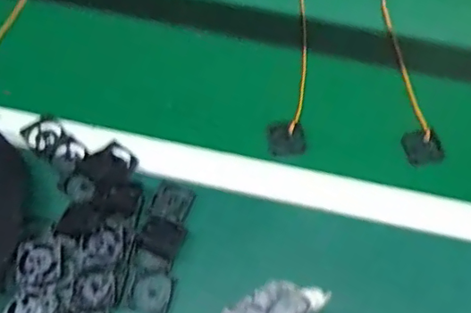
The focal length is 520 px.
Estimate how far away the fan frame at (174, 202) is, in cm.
55.3
